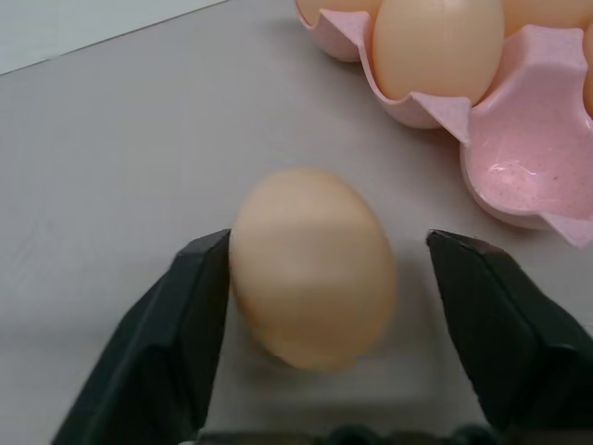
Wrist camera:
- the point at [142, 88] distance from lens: 142 millimeters.
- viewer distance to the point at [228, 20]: 164 millimeters.
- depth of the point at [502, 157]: 112 millimeters.
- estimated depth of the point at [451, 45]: 100 millimeters.
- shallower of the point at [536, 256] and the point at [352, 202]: The point at [352, 202].
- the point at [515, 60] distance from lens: 110 millimeters.
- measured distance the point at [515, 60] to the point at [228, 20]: 119 millimeters.
